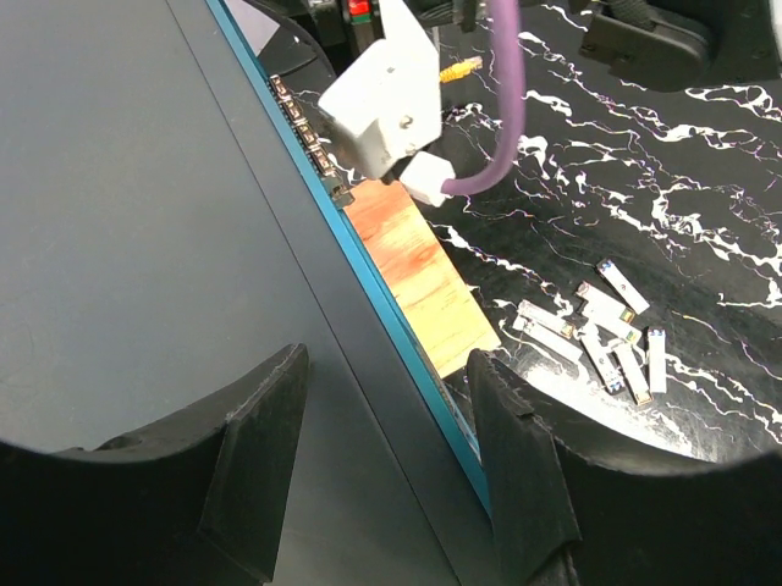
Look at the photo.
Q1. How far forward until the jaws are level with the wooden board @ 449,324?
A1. 20.1 centimetres

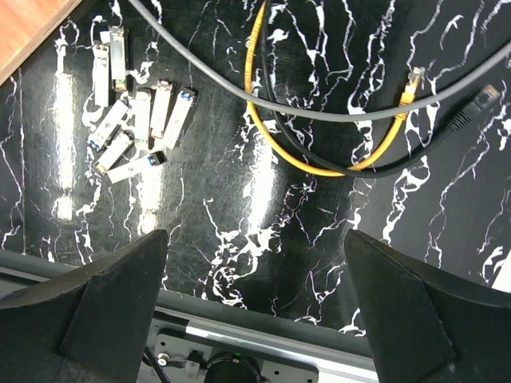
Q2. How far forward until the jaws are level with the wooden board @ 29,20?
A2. 22.1 centimetres

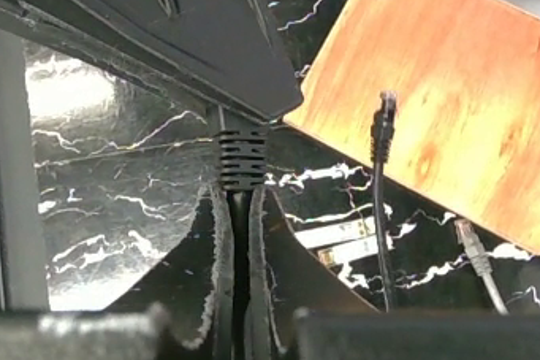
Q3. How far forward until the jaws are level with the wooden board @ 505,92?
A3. 25.2 centimetres

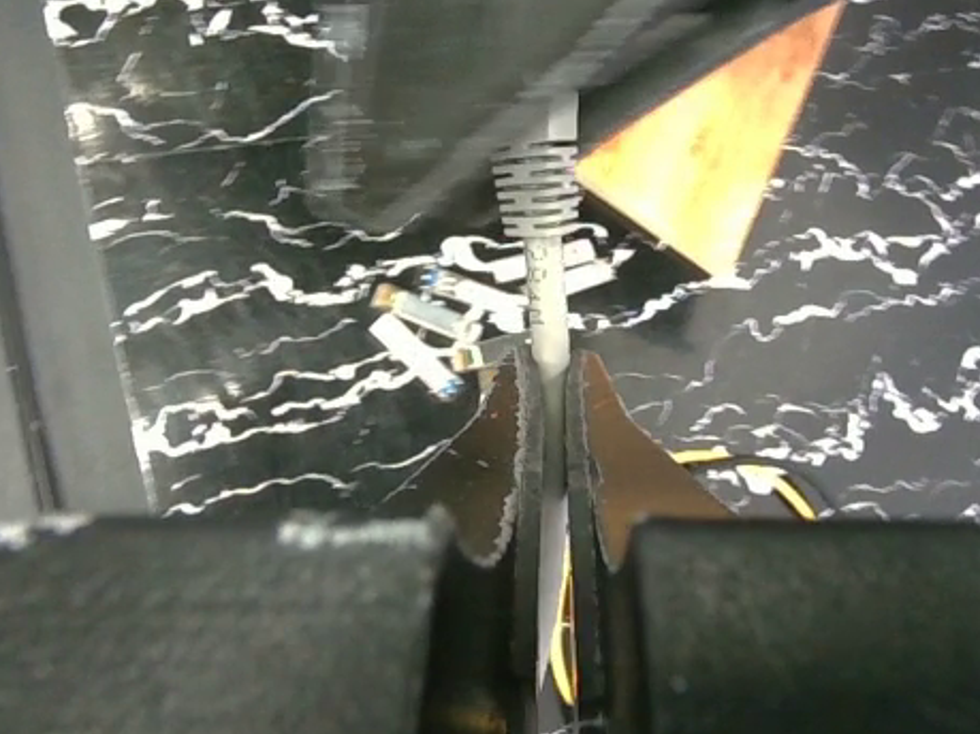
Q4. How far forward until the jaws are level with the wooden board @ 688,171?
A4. 31.1 centimetres

